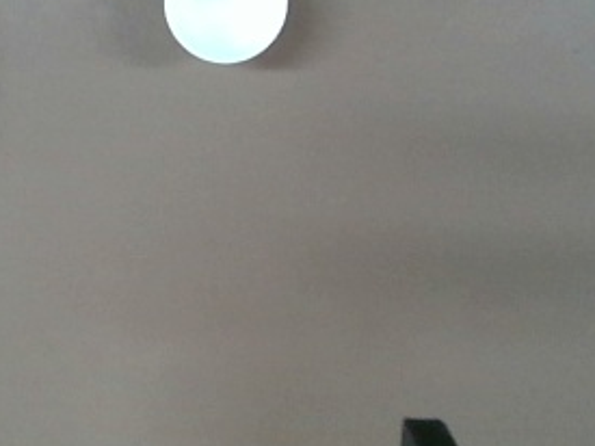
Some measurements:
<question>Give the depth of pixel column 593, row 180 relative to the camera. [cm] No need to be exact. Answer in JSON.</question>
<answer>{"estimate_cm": 64}</answer>
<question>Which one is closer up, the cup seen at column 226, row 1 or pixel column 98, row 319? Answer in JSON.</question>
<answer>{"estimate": "cup seen at column 226, row 1"}</answer>
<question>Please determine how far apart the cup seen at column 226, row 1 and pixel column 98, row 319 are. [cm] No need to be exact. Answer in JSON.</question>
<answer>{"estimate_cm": 27}</answer>
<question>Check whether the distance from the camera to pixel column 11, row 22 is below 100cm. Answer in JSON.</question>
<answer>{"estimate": true}</answer>
